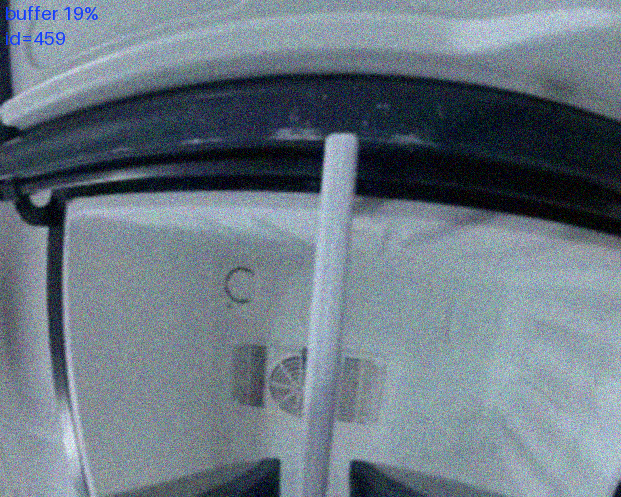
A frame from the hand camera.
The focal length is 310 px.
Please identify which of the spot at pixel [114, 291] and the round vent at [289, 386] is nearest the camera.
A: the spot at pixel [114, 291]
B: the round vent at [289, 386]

A: the spot at pixel [114, 291]

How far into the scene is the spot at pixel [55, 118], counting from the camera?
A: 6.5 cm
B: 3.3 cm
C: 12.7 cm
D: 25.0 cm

C: 12.7 cm

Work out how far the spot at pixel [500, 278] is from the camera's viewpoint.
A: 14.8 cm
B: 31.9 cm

B: 31.9 cm

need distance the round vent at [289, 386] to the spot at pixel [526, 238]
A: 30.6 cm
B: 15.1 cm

A: 30.6 cm

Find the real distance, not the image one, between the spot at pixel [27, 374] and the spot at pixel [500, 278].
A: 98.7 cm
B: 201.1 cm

B: 201.1 cm

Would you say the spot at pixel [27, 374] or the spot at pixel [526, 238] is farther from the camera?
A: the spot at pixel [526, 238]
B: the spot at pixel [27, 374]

B: the spot at pixel [27, 374]

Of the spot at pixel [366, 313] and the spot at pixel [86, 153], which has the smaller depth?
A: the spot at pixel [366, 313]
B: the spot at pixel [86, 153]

B: the spot at pixel [86, 153]

